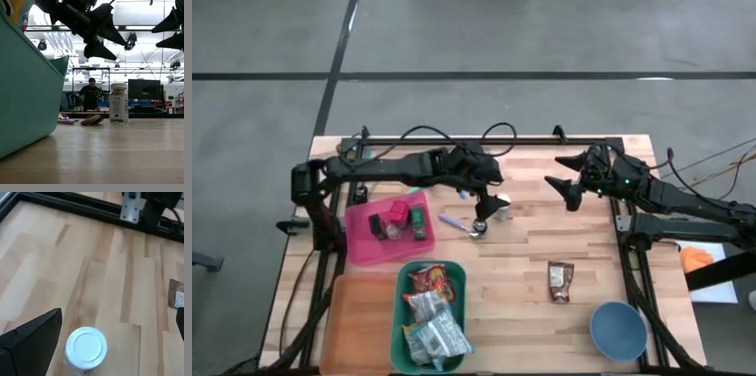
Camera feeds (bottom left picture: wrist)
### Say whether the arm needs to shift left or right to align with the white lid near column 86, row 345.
Left, I think.

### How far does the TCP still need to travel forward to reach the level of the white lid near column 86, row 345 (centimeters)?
Approximately 4.8 centimeters.

